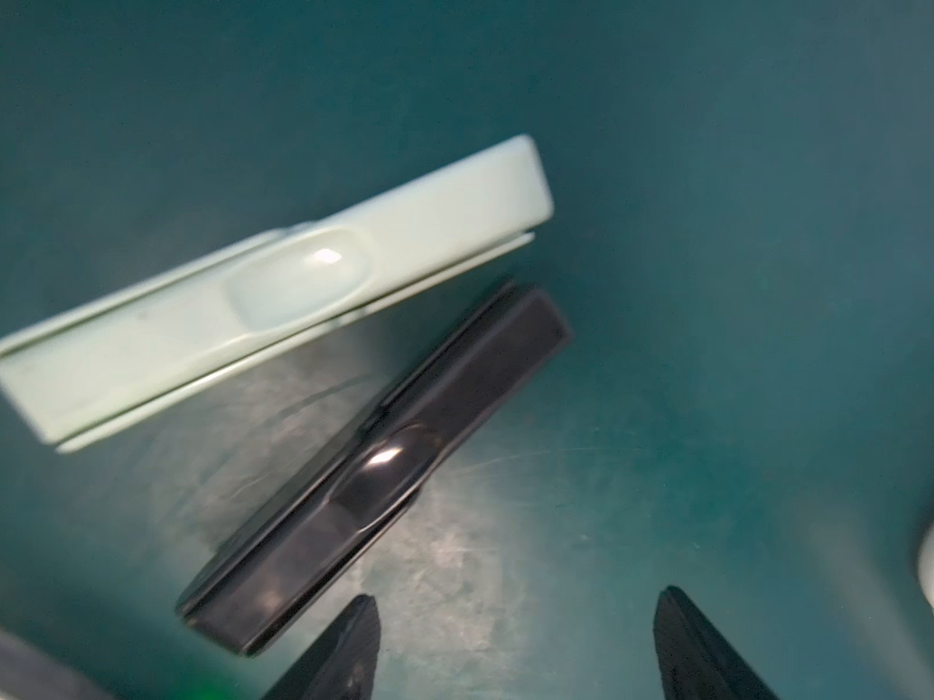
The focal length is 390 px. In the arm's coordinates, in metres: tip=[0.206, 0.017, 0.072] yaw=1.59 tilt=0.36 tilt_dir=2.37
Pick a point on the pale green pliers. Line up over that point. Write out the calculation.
Pale green pliers: pixel (264, 290)
Going straight down, the gripper lands at: (475, 466)
Gap right in the picture ≈ -0.056 m
Gap up in the picture ≈ 0.066 m
Picture right, in the arm's axes = (cos(yaw), sin(yaw)) = (cos(1.59), sin(1.59)) = (-0.019, 1.000)
Picture up, in the arm's axes = (-sin(yaw), cos(yaw)) = (-1.000, -0.019)
Move = gap right × picture right + gap up × picture up = -0.056 × (-0.019, 1.000) + 0.066 × (-1.000, -0.019) = (-0.065, -0.057) m
Target = tip + move = (0.206, 0.017) + (-0.065, -0.057) = (0.141, -0.040) m
Distance to move = √((-0.065)² + (-0.057)²) = 0.086 m
Lined up already (within 0.02 m)? 0.086 ≥ 0.02, so no
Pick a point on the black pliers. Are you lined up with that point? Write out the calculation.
Black pliers: pixel (384, 467)
Going straight down, the gripper lands at: (475, 466)
Gap right in the picture ≈ -0.031 m
Gap up in the picture ≈ 0.020 m
Picture right, in the arm's axes = (cos(yaw), sin(yaw)) = (cos(1.59), sin(1.59)) = (-0.019, 1.000)
Picture up, in the arm's axes = (-sin(yaw), cos(yaw)) = (-1.000, -0.019)
Move = gap right × picture right + gap up × picture up = -0.031 × (-0.019, 1.000) + 0.020 × (-1.000, -0.019) = (-0.019, -0.031) m
Target = tip + move = (0.206, 0.017) + (-0.019, -0.031) = (0.187, -0.014) m
Distance to move = √((-0.019)² + (-0.031)²) = 0.036 m
Lined up (within 0.02 m)? 0.036 ≥ 0.02, so no
